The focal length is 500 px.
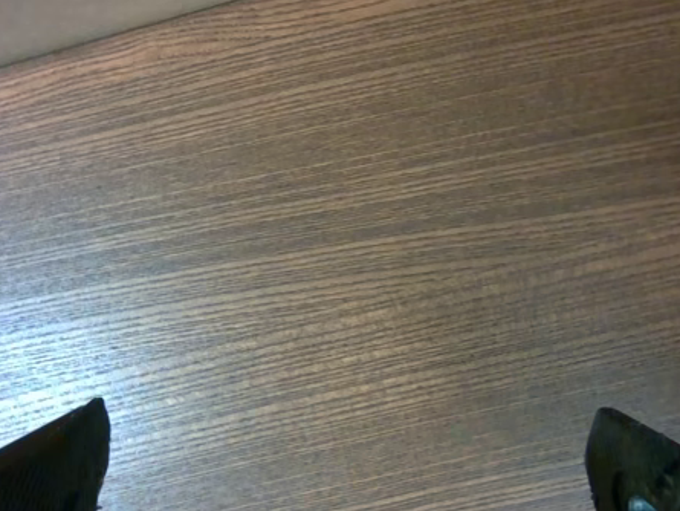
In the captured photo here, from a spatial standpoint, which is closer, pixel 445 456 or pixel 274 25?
pixel 445 456

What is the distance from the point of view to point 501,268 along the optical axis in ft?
0.65

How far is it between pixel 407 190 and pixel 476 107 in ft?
0.15

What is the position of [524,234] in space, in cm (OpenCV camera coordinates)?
(7.4, -0.8, 19.8)

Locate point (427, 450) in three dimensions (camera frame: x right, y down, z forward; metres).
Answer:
(0.034, 0.075, 0.192)

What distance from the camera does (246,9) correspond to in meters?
0.21

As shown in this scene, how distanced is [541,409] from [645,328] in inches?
2.05

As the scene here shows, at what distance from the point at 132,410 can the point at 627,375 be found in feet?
0.64

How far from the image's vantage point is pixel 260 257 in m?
0.20

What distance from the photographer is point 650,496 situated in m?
0.08

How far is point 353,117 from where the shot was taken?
0.21 m

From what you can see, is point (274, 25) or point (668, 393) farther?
point (274, 25)

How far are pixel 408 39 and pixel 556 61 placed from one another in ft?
0.21

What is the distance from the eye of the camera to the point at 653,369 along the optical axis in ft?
0.62

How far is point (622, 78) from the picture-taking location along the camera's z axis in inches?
7.95

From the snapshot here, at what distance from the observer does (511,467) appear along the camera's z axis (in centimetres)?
18.9

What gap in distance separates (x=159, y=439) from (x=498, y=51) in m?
0.21

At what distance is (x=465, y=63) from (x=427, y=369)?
0.13m

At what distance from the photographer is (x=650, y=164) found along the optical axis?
0.649 feet

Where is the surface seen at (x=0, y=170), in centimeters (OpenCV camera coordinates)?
(-14.6, -3.7, 21.4)
